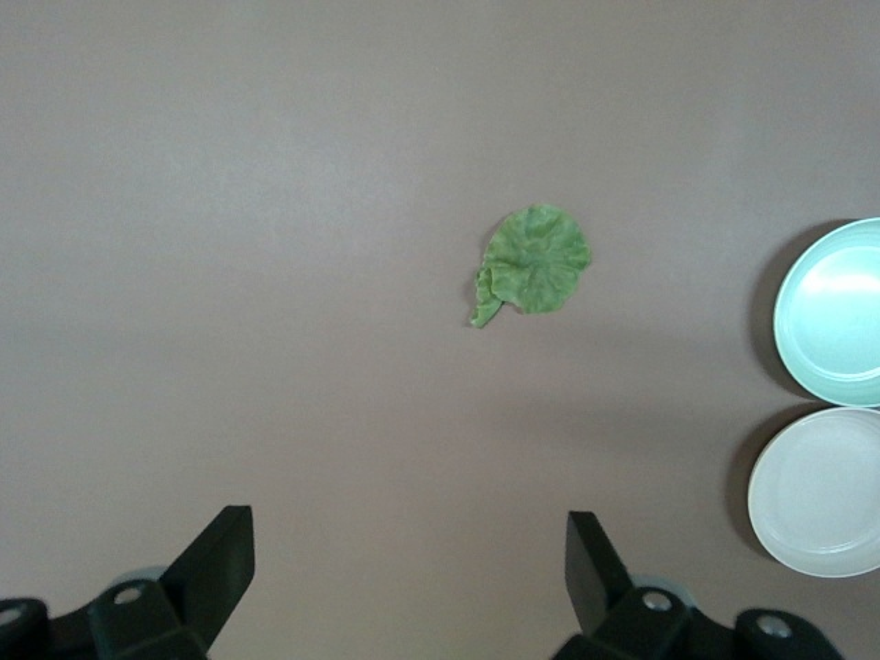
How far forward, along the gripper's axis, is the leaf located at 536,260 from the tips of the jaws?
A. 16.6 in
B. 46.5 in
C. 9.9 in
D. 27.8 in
A

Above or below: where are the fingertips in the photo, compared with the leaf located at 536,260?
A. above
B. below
B

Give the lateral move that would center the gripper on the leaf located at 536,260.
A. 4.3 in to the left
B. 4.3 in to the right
B

